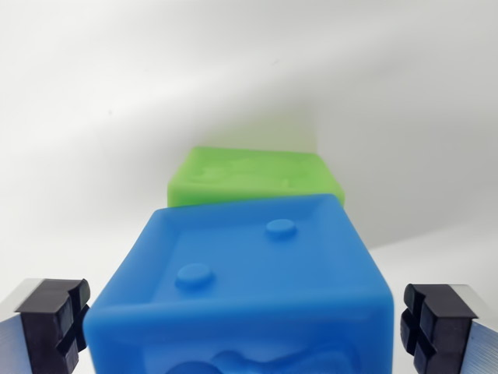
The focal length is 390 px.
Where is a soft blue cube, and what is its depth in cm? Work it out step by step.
Pixel: (268, 286)
Edges: (108, 284), (385, 284)
Size in pixels = 385 - 108 = 277 px
Actual size ≈ 5.4 cm
Depth = focal length * actual size / size in pixels = 390 * 5.4 / 277 = 7.6 cm
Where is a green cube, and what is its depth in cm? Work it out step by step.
Pixel: (215, 174)
Edges: (174, 177), (332, 174)
Size in pixels = sqrt((332 - 174)^2 + (177 - 174)^2) = 158 px
Actual size ≈ 5.5 cm
Depth = focal length * actual size / size in pixels = 390 * 5.5 / 158 = 13.6 cm
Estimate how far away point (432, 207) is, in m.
0.17
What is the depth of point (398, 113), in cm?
16.0
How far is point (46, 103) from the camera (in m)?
0.16
